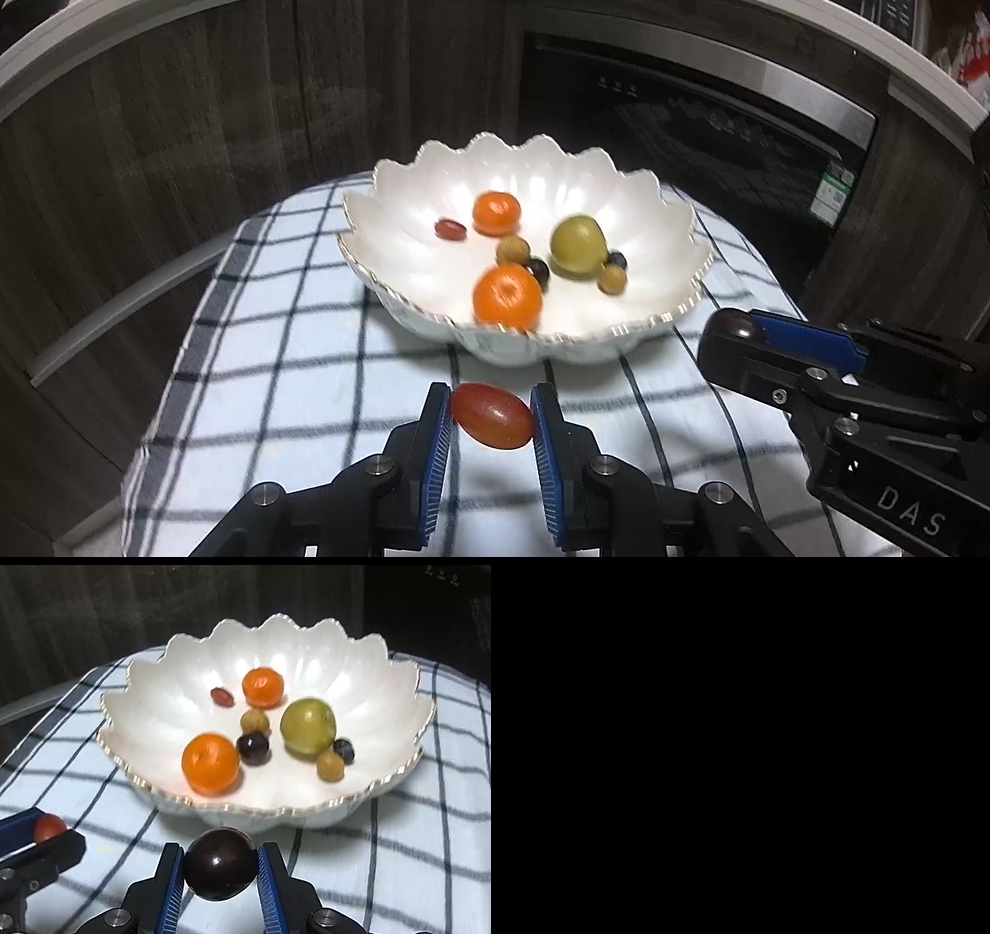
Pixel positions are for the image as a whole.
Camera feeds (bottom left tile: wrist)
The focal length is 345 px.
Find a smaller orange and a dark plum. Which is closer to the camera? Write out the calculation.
Smaller orange: pixel (263, 686), depth ≈ 33.4 cm
Dark plum: pixel (220, 870), depth ≈ 11.0 cm
Comparison: 11.0 < 33.4
Closer: dark plum
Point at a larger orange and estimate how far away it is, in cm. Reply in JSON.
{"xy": [209, 764], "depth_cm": 25.6}
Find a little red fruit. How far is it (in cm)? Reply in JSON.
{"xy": [222, 697], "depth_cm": 35.7}
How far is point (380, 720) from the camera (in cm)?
29.0
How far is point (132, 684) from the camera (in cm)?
33.2
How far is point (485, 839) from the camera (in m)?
0.193
